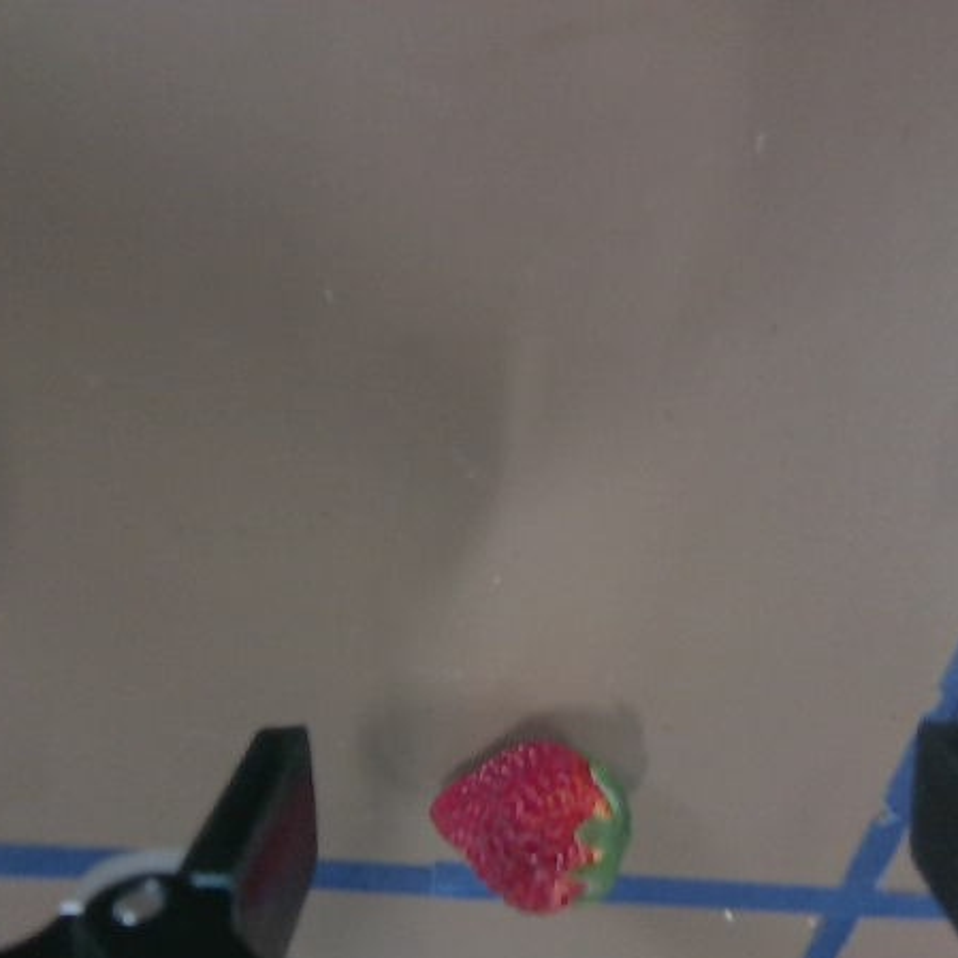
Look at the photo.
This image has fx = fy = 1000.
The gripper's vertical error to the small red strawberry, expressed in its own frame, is 3.4 cm down.
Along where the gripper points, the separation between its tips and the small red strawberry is 3.8 cm.
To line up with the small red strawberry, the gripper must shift left.
